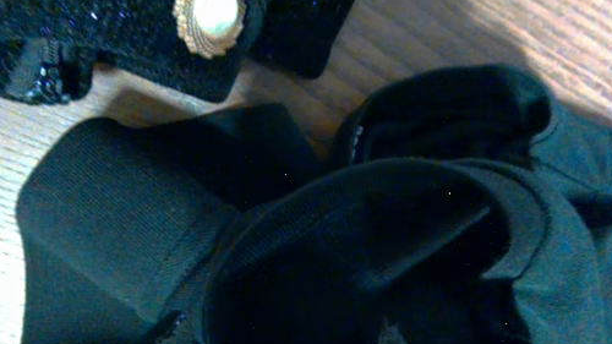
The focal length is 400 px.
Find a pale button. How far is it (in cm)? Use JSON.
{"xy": [216, 5], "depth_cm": 9.8}
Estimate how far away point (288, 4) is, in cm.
15.2
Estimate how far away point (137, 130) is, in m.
0.167
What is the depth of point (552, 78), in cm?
18.3
